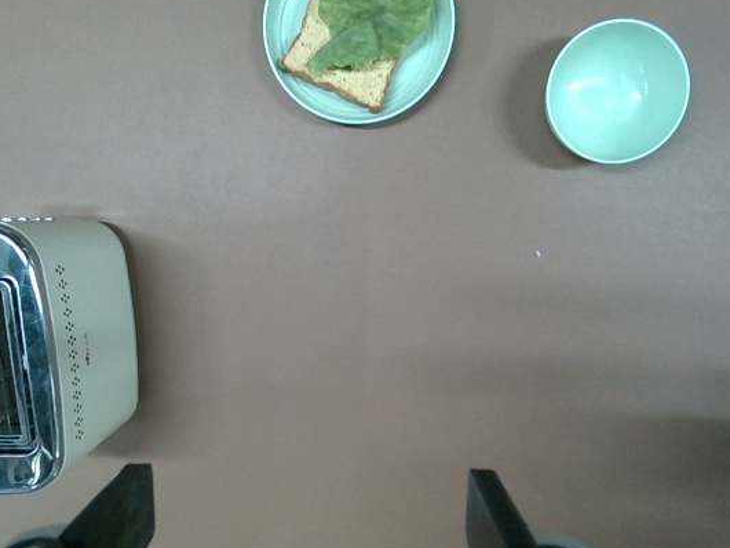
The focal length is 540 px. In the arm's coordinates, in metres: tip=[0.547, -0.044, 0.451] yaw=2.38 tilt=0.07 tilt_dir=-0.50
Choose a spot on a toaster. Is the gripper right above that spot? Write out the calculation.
Toaster: pixel (32, 289)
Spot straight below the gripper: (364, 307)
Error right in the image ≈ -0.281 m
Error up in the image ≈ 0.040 m
Image right, in the arm's axes = (cos(yaw), sin(yaw)) = (cos(2.38), sin(2.38)) = (-0.724, 0.690)
Image up, in the arm's axes = (-sin(yaw), cos(yaw)) = (-0.690, -0.724)
Move = error right · image right + error up · image up = -0.281 · (-0.724, 0.690) + 0.040 · (-0.690, -0.724) = (0.176, -0.223) m
Target = tip + move = (0.547, -0.044) + (0.176, -0.223) = (0.723, -0.267) m
Distance to move = √(0.176² + (-0.223)²) = 0.284 m
Lined up (within 0.02 m)? 0.284 ≥ 0.02, so no
